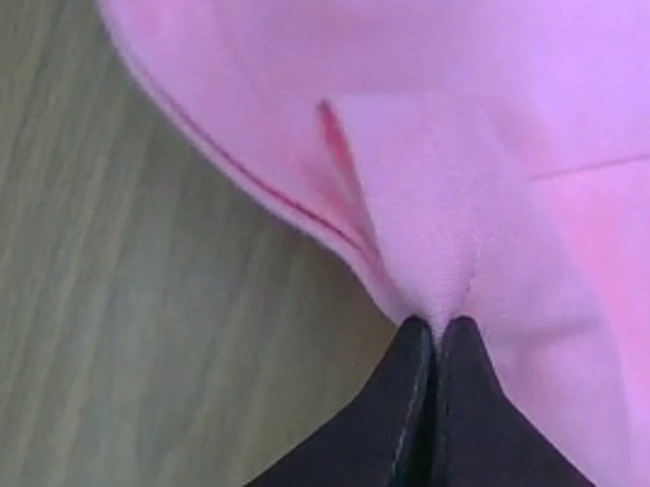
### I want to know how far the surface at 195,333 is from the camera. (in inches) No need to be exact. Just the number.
8

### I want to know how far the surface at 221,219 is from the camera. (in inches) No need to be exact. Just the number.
8

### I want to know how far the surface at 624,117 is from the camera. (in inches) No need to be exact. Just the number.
8

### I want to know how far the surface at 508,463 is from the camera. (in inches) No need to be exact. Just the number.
3

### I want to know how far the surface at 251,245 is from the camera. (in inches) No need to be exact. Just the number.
8

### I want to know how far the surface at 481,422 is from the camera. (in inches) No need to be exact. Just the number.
4

